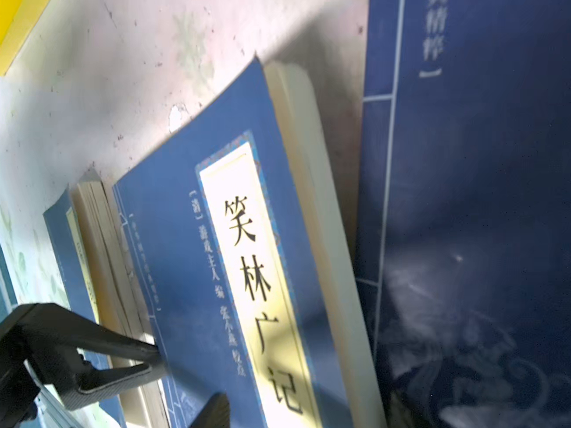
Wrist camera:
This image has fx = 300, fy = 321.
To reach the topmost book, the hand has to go left.
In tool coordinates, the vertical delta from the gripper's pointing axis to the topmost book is 27 millimeters up.
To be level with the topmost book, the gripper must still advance 20 millimeters.
